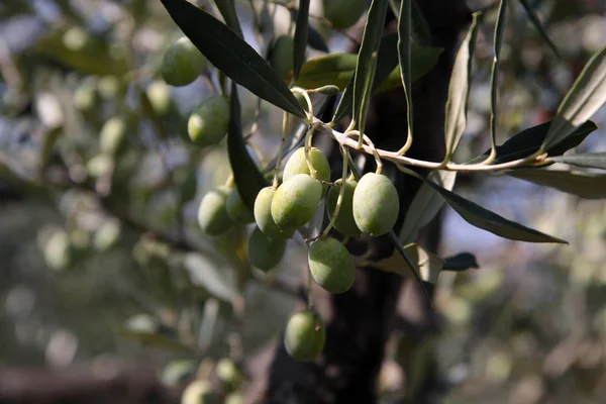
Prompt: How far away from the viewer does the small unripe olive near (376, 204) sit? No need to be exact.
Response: 12 inches

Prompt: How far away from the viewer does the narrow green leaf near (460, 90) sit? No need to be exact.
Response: 13 inches

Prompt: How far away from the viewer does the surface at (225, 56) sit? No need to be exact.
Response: 13 inches

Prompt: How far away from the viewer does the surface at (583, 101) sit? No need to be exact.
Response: 12 inches

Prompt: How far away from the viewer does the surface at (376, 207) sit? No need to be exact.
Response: 12 inches

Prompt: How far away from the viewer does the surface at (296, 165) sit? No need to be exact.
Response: 13 inches

